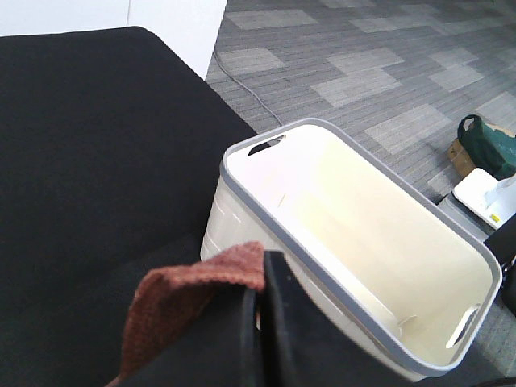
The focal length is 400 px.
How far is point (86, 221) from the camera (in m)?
0.615
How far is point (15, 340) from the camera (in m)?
0.479
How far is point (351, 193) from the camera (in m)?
0.674
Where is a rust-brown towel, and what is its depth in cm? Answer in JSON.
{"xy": [162, 324], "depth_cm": 10.6}
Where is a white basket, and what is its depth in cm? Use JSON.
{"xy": [404, 281], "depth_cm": 65.2}
